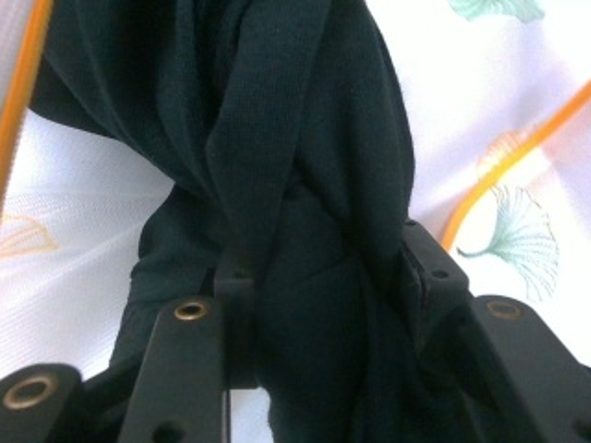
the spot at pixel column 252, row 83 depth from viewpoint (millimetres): 72
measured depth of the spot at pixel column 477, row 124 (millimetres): 192
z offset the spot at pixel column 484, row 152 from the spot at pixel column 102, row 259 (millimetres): 57
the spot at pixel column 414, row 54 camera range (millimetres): 190
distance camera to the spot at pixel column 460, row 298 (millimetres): 75
